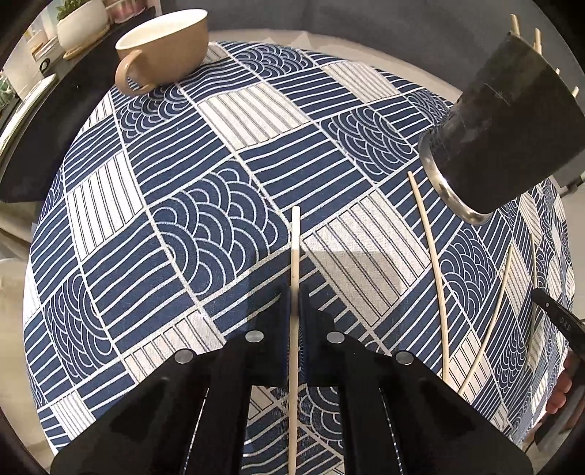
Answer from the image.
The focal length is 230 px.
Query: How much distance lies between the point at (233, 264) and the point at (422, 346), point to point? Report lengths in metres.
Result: 0.145 m
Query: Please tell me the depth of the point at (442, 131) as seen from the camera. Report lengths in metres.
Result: 0.157 m
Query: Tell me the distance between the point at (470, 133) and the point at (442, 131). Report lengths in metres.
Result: 0.038 m
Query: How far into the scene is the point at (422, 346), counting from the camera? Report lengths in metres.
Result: 0.131 m
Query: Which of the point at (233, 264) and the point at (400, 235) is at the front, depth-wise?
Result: The point at (233, 264)
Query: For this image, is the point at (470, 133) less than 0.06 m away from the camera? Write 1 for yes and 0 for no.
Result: 0
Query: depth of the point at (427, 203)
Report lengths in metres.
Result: 0.167 m
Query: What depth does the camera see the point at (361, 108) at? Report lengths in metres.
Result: 0.190 m
